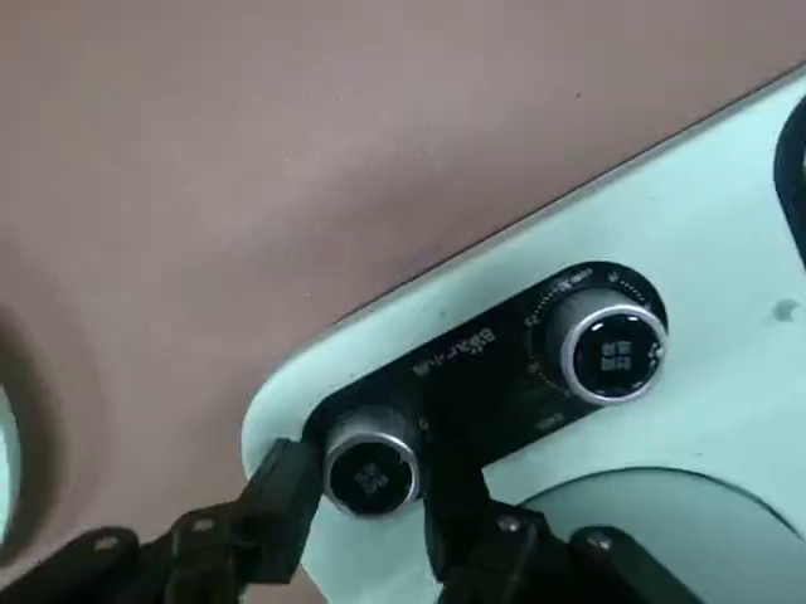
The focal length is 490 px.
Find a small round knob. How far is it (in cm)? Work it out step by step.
Position in the image: (606, 342)
Opposite edges: (545, 332), (660, 361)
Size in the image = √((660 - 545)² + (361 - 332)²) = 119 px
Real size ≈ 3.4 cm
Distance from the camera = focal length · real size / size in the image = 490 · 3.4 / 119 = 14.0 cm
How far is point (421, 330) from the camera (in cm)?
16.1
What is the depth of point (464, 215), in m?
0.21
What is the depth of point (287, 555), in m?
0.11
